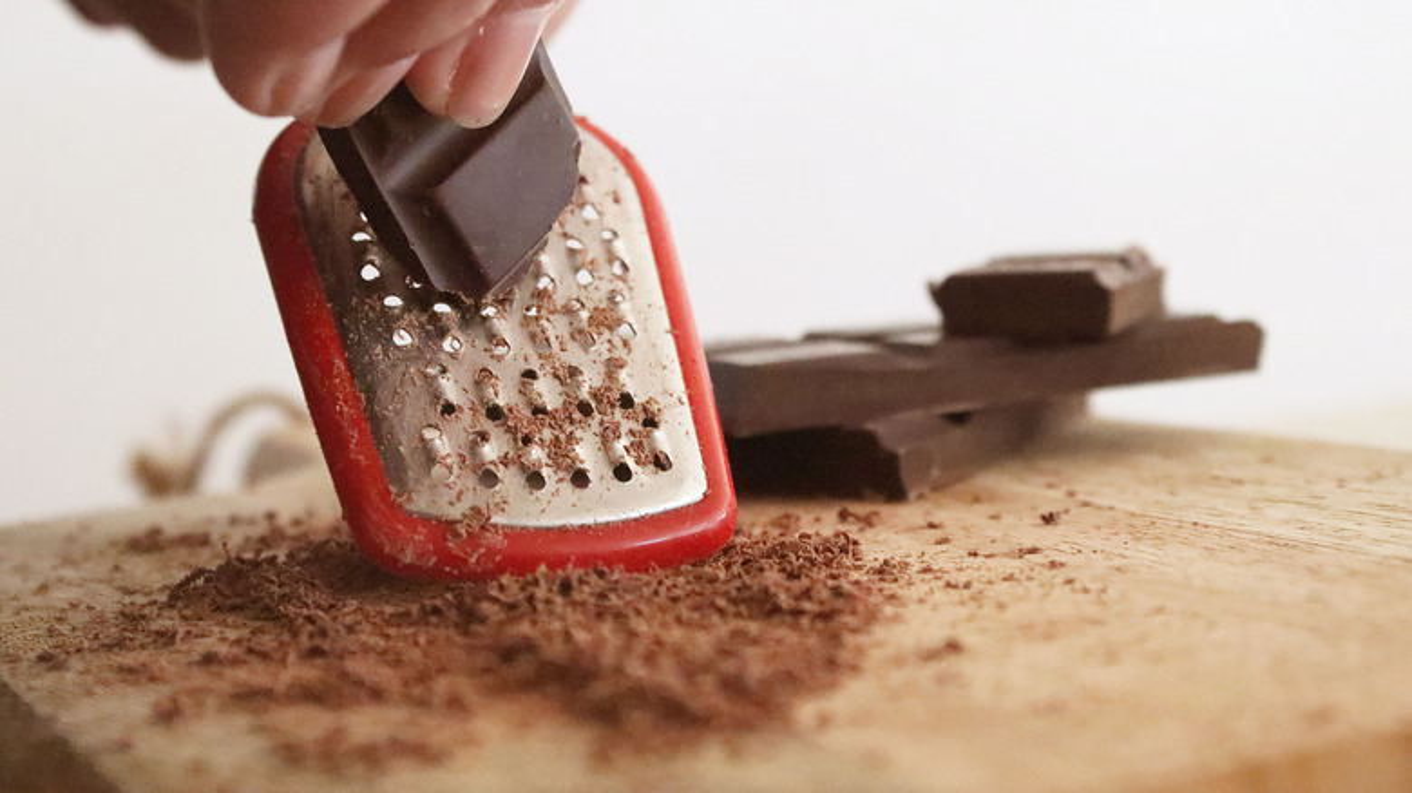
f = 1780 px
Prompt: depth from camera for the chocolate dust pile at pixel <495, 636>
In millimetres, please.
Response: 197 millimetres

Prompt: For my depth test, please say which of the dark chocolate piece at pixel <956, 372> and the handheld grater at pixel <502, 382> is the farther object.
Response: The dark chocolate piece

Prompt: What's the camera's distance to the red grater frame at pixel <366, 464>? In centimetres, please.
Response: 22.1 centimetres

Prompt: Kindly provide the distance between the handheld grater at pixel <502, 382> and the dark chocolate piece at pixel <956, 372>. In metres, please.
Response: 0.085 metres

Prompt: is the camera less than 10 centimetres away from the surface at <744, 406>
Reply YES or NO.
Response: NO

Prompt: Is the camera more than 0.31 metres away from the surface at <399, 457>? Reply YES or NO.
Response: NO

